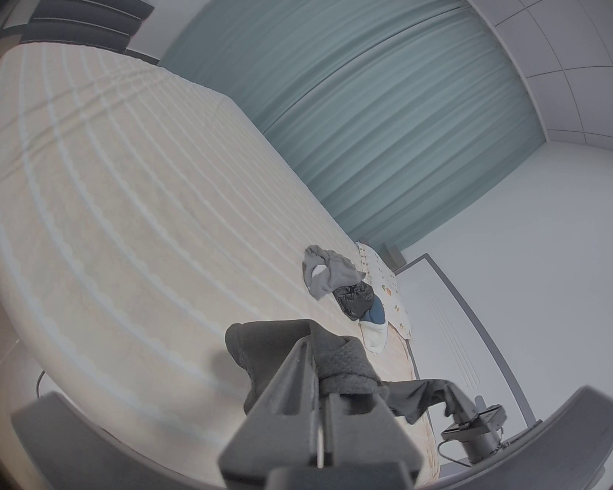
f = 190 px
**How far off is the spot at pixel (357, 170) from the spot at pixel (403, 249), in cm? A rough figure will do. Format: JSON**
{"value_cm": 93}

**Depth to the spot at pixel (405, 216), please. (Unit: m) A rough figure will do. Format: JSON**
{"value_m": 1.66}

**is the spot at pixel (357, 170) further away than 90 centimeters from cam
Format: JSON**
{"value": true}

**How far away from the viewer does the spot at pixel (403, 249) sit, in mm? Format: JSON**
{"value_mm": 1830}

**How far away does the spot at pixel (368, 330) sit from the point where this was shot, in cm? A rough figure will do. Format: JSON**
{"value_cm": 65}

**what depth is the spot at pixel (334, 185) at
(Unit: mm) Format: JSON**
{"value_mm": 1608}

